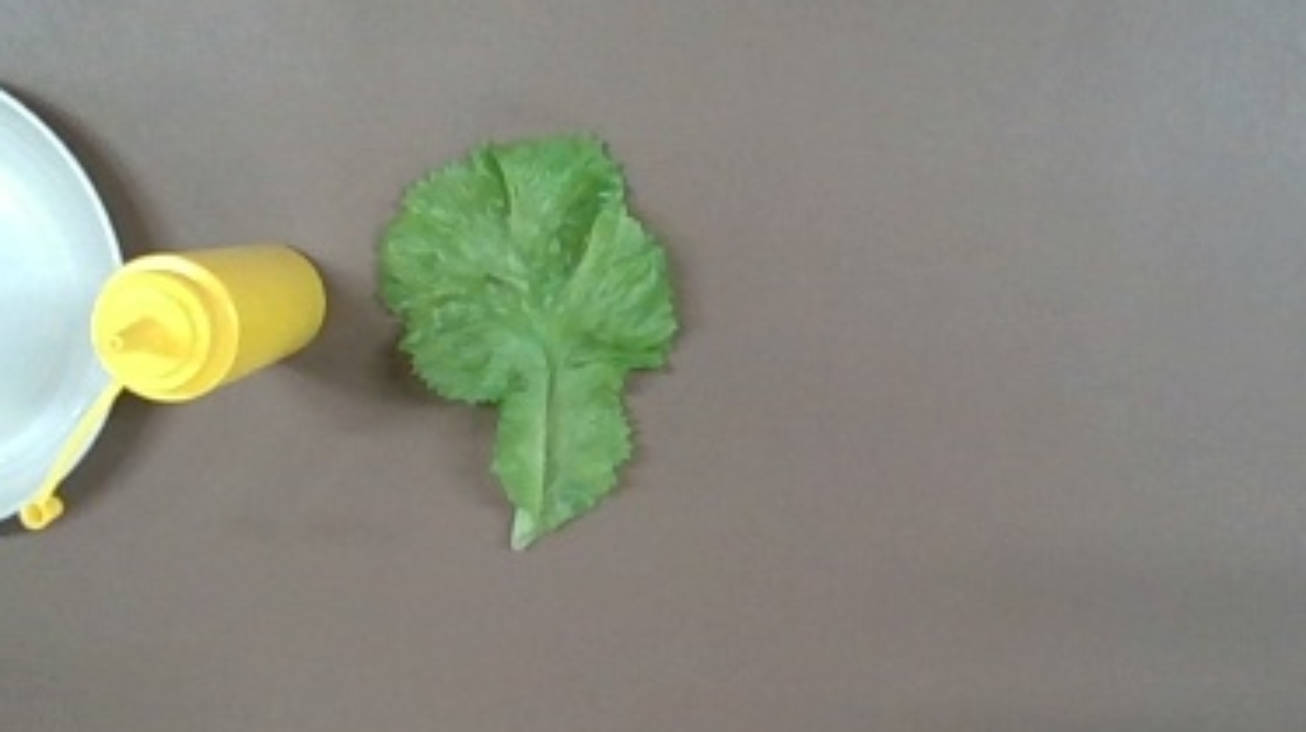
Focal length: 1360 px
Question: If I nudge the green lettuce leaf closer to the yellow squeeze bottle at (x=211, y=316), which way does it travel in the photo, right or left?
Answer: left

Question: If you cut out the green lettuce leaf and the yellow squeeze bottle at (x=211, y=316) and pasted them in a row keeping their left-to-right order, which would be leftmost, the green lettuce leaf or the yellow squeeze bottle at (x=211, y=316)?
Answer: the yellow squeeze bottle

